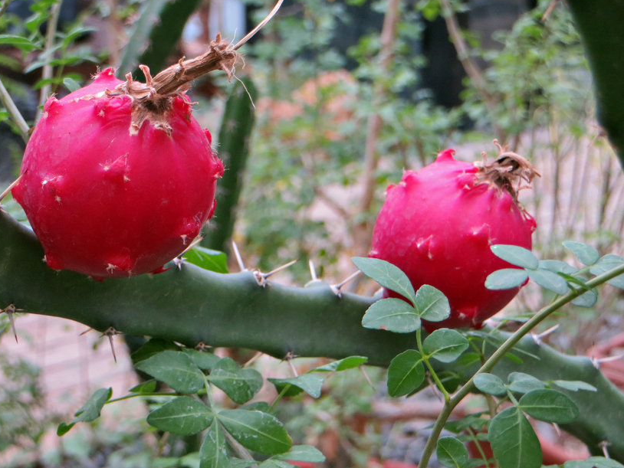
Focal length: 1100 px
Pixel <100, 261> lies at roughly 297mm from the camera.
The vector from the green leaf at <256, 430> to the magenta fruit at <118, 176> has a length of 79mm.
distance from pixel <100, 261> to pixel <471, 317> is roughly 122mm
